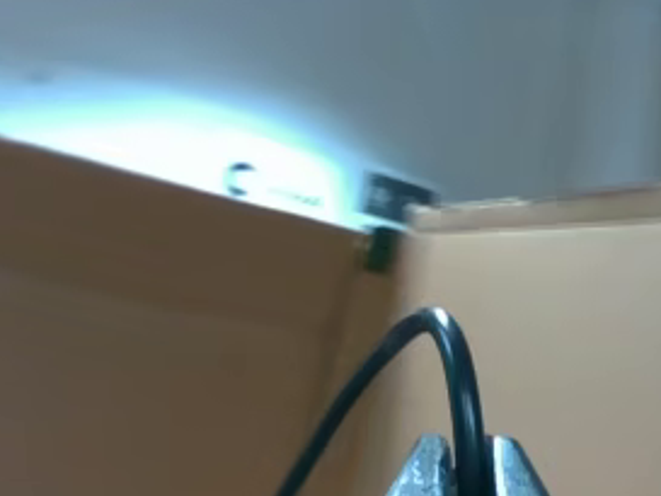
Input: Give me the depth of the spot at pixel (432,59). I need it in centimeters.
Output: 269
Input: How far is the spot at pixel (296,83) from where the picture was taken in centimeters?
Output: 255
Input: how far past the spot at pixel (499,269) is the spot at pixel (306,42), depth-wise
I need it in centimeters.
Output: 182
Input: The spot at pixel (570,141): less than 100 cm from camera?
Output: No
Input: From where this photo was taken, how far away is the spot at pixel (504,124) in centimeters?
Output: 274
